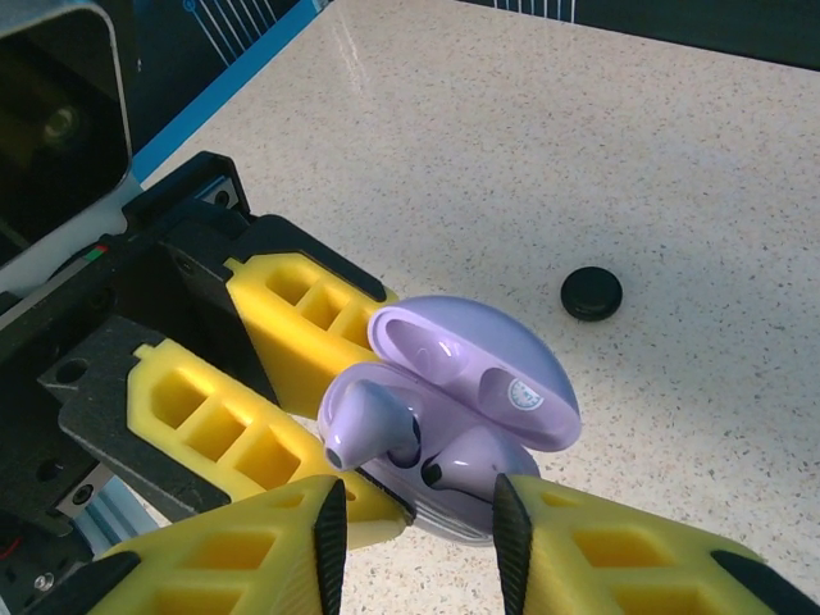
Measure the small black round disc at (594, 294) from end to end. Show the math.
Real span: about 4.9 cm
Edges: (560, 294), (622, 294)
Span in the image = 622 - 560 = 62 px
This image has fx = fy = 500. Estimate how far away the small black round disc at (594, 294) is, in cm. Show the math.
Depth = focal length * real span / span in the image = 500 * 4.9 / 62 = 39.5 cm
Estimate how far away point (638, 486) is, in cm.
35.4
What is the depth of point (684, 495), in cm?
34.4
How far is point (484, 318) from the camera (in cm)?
10.1
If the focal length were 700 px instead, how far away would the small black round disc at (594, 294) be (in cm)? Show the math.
Depth = focal length * real span / span in the image = 700 * 4.9 / 62 = 55.3 cm
